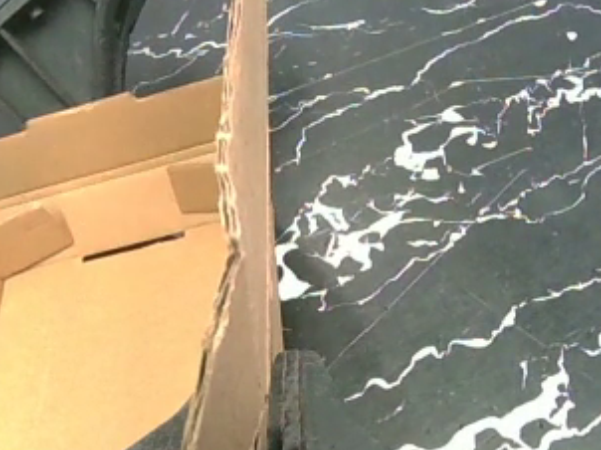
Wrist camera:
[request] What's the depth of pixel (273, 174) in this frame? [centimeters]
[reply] 36.6 centimeters
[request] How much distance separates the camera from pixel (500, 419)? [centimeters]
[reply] 28.7 centimeters
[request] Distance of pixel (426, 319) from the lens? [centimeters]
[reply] 31.4 centimeters
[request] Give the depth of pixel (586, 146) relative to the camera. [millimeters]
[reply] 346 millimeters
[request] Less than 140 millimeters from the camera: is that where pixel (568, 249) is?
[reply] no
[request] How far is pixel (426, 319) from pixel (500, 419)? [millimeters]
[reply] 49 millimeters
